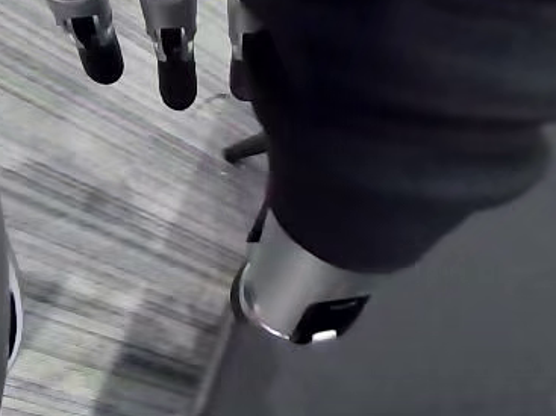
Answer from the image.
Which is closest to the camera between the spot at column 108, row 407 and the spot at column 441, row 144? Tell me briefly.
The spot at column 441, row 144 is nearer.

Depth estimate for the spot at column 332, row 124, please. A rough figure will do. Tell me briefly.
The depth is 0.07m.

How far apart are the spot at column 446, row 129 and the spot at column 167, row 200 in real space, point to point? A rough figure will do. Tell me briefly.
Just about 0.59m.

Between the spot at column 332, row 124 and the spot at column 97, row 277, how far is it? A rough figure will do. Tell me briefly.
About 0.57m, straight-line.

depth from camera for the spot at column 167, row 200
A rough figure will do. Tell me briefly.
Maybe 0.62m.

What's the 3D distance the spot at column 396, row 279 to the spot at column 108, row 407? A rough figure will do. Tell me briefly.
The distance is about 0.45m.

The spot at column 446, row 129 — depth? A rough figure will do. Tell me briefly.
It's about 0.06m away.

